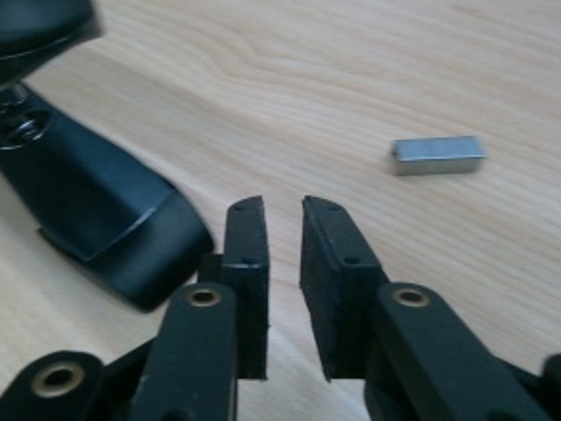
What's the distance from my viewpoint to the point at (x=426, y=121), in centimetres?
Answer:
20.5cm
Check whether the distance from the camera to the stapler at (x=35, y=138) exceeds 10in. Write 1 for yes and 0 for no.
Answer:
0
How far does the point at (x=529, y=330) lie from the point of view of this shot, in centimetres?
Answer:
14.5cm
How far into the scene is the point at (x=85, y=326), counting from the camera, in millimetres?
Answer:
145mm
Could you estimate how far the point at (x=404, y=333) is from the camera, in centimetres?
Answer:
6.2cm
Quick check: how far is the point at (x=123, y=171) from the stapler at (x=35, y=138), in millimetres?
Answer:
51mm
